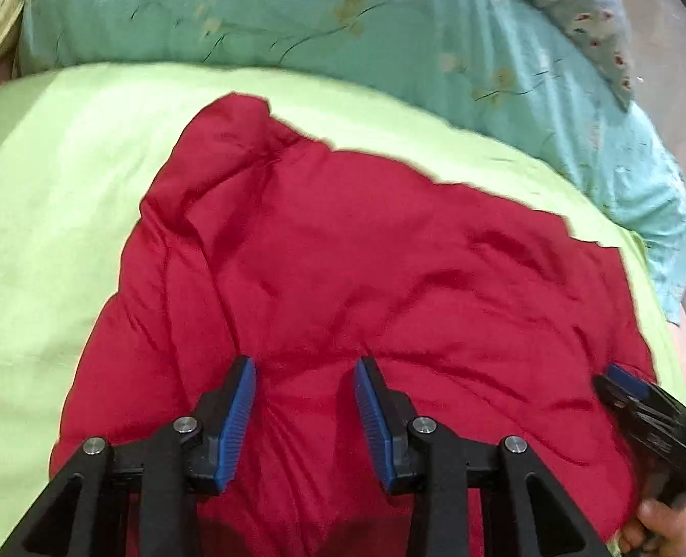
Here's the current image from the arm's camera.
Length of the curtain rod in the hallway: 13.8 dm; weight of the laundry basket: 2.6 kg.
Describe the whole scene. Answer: A puffy red fabric item lies on a light green sheet, with black gripper jaws with blue pads reaching in from the bottom. Another similar gripper and part of a hand are visible at the right edge. Behind the sheet is a teal fabric with a dark line pattern.
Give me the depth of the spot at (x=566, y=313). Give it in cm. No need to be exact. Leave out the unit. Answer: 18
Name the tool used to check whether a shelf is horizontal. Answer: A spirit level.
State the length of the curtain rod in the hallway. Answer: The curtain rod in the hallway is 13.8 dm long.
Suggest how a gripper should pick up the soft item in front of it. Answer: Pinch a fold gently, then lift slowly.
